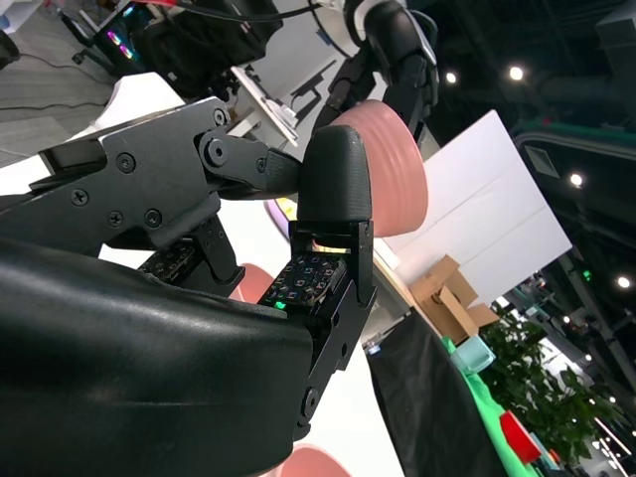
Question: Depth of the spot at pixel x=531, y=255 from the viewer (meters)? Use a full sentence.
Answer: From the look of it, the spot at pixel x=531, y=255 is 2.46 m from the camera.

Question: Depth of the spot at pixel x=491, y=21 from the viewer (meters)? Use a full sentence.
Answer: From the look of it, the spot at pixel x=491, y=21 is 4.03 m from the camera.

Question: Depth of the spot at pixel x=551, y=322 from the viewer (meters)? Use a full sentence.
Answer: From the look of it, the spot at pixel x=551, y=322 is 4.67 m from the camera.

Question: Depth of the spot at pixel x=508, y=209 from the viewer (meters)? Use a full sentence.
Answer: From the look of it, the spot at pixel x=508, y=209 is 2.37 m from the camera.

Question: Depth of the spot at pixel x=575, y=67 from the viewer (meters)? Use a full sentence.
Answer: From the look of it, the spot at pixel x=575, y=67 is 3.43 m from the camera.

